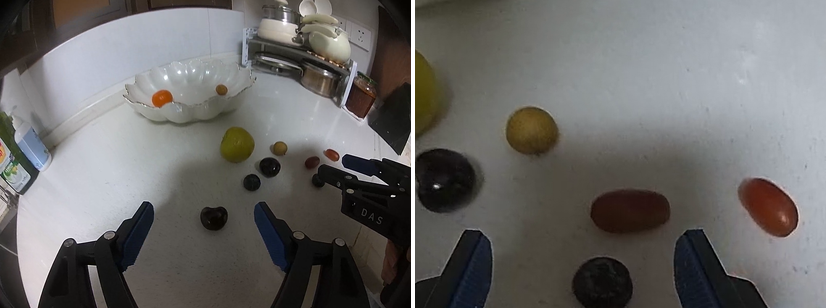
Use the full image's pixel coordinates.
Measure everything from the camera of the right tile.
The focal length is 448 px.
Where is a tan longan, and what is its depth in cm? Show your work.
Location: (531, 130)
Opposite edges: (505, 131), (559, 131)
Apparent size = 559 − 505 = 54 px
Physical size ≈ 2.4 cm
Depth = focal length × physical size / apparent size = 448 × 2.4 / 54 = 19.9 cm
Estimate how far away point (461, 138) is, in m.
0.212
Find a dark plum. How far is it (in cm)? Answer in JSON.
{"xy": [603, 285], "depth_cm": 15.1}
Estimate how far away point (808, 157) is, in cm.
19.9
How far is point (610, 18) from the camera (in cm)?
27.0
